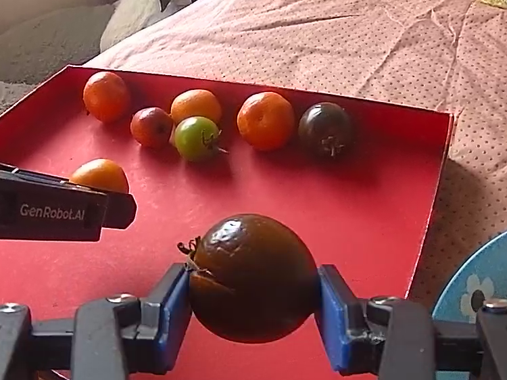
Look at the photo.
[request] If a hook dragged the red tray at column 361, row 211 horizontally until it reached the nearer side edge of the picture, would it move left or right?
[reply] right
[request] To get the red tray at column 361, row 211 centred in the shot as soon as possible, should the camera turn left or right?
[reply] right
